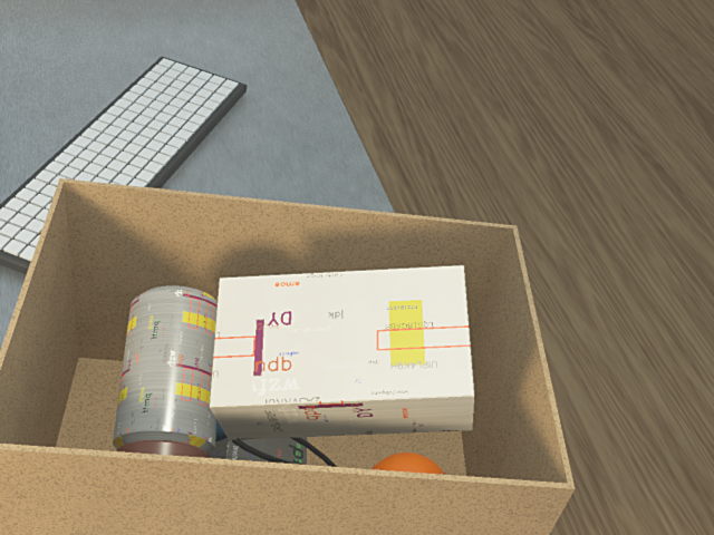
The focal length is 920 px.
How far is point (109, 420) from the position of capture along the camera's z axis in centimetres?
83.9

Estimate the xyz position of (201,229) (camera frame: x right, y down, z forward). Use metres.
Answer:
(-0.131, -0.032, 0.775)

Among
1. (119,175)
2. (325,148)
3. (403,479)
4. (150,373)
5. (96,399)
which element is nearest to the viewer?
(403,479)

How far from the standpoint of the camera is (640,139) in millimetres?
2496

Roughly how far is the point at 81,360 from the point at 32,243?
0.528ft

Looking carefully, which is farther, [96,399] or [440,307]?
[96,399]

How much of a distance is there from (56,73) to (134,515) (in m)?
0.789

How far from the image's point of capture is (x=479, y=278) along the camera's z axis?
2.697 ft

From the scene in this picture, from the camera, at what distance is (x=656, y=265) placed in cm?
211.8

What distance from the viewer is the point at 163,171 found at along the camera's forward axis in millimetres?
1090

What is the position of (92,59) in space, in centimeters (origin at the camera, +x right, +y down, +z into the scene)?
(-36.3, -28.5, 126.0)

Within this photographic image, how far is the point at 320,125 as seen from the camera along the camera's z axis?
1.230 meters

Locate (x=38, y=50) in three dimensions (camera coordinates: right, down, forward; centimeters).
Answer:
(-43.5, -29.6, 125.6)

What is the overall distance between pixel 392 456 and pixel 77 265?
0.318 metres

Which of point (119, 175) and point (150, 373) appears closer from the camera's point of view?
point (150, 373)

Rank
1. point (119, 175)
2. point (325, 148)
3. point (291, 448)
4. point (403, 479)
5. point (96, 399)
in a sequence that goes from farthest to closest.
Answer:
1. point (325, 148)
2. point (119, 175)
3. point (96, 399)
4. point (291, 448)
5. point (403, 479)

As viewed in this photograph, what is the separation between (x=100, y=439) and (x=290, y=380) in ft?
0.926

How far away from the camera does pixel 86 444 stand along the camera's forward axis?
2.683ft

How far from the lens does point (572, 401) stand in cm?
178.1

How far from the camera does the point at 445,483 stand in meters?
0.590

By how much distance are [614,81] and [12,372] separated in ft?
7.802

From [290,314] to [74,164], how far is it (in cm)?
52.8

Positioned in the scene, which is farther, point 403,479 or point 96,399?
point 96,399
